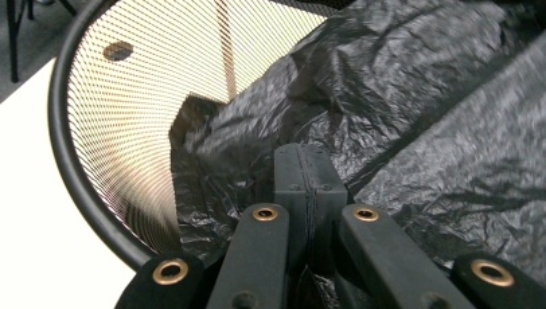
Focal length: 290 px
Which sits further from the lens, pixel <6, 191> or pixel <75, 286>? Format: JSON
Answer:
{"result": "pixel <6, 191>"}
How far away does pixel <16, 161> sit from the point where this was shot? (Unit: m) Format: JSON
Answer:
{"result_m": 0.394}
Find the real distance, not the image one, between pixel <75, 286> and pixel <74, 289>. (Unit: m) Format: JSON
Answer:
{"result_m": 0.003}
